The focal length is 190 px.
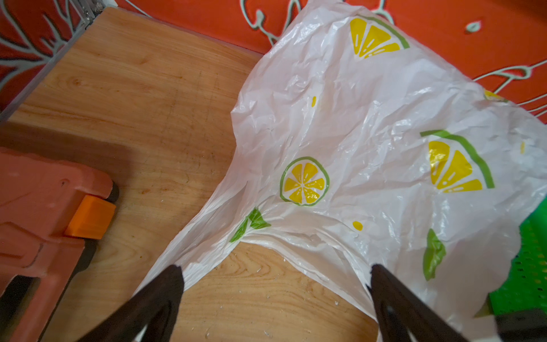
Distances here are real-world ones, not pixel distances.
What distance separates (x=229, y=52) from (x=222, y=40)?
26 mm

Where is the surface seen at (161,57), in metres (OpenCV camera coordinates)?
(-0.190, -0.165, 0.315)

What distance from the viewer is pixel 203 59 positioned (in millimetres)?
331

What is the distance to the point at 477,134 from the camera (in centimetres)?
16.6

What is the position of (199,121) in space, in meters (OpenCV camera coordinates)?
(-0.114, -0.061, 0.284)

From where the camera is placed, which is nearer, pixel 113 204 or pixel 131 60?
pixel 113 204

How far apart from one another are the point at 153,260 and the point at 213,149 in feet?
0.47

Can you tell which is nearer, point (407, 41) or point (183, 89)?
point (407, 41)

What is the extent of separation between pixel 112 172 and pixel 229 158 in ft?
0.46

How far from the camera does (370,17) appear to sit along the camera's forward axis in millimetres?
192

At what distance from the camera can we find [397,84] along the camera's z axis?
0.599ft

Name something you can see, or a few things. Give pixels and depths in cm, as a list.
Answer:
- bag (355,118): 19.4 cm

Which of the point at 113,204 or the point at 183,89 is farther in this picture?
the point at 183,89

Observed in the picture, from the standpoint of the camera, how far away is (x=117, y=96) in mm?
273

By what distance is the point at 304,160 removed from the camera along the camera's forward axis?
21.5cm

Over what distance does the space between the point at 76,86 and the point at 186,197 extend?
8.64 inches

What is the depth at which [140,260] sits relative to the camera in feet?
0.68

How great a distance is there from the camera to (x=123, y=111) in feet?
0.87
